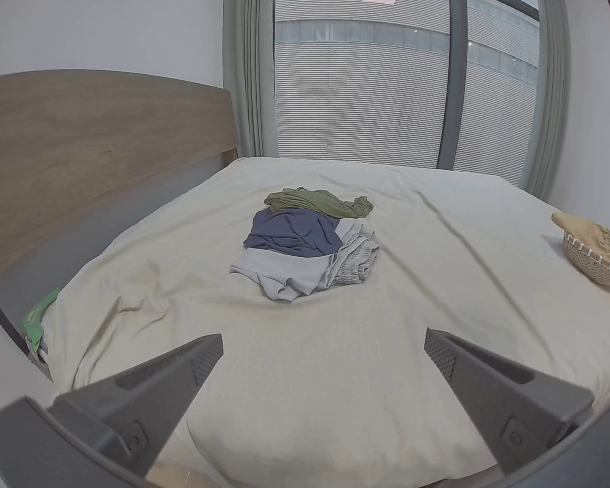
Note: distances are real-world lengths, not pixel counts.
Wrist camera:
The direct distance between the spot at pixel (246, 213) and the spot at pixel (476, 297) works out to 24.1 in.
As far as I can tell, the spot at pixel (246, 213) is 25.0 in from the camera.
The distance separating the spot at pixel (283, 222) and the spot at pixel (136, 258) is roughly 13.4 in.
